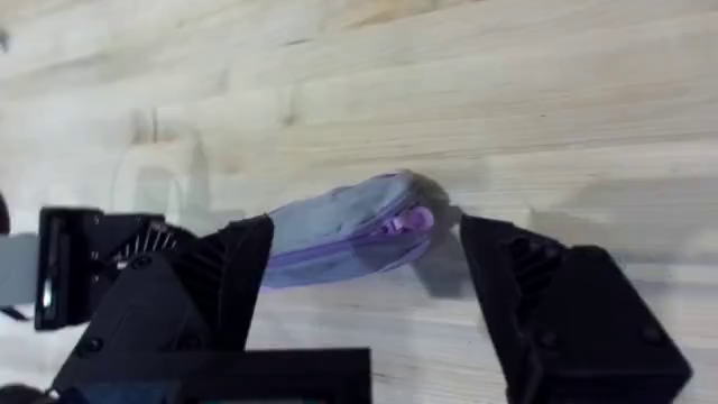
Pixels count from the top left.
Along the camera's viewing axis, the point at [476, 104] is 0.36 meters out.
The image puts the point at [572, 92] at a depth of 0.33 meters.
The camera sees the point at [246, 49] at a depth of 0.46 meters.
